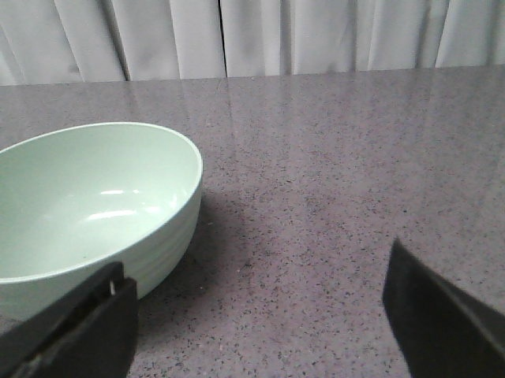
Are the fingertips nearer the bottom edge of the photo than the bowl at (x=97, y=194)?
Yes
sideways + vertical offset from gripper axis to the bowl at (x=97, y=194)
16 cm to the left and 8 cm down
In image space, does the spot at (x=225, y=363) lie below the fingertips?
Yes
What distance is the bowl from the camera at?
About 39 cm
